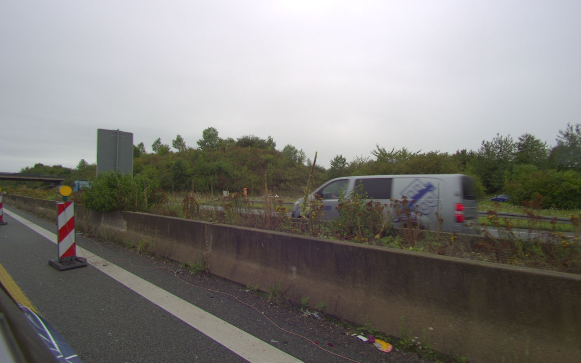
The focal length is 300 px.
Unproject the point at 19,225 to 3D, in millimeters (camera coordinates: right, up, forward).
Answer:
(-10420, -1729, 11814)

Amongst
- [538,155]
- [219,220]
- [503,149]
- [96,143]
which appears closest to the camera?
[219,220]

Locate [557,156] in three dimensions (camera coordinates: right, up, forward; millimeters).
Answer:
(42651, 3610, 47411)

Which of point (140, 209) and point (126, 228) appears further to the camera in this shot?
point (140, 209)

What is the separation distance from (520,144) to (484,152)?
6358mm

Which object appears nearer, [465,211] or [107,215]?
[465,211]

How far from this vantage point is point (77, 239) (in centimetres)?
860

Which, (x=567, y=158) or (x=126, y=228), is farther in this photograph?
(x=567, y=158)

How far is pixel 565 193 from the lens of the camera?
5290 millimetres

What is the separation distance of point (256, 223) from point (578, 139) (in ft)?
195

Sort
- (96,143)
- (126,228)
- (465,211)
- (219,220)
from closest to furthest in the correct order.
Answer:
(465,211) → (219,220) → (126,228) → (96,143)

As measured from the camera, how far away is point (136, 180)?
9.05m

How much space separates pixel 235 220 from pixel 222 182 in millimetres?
65064

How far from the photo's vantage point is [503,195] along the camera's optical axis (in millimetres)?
5903

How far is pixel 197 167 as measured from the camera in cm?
7298

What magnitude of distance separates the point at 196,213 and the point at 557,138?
62.4m

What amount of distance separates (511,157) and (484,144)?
24.3 ft

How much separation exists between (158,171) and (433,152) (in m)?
66.8

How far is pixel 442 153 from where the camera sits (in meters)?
33.4

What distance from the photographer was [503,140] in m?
62.9

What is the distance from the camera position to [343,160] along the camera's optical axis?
165 feet

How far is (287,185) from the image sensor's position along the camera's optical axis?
76989mm

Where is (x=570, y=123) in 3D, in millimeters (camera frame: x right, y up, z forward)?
(43513, 8447, 46108)
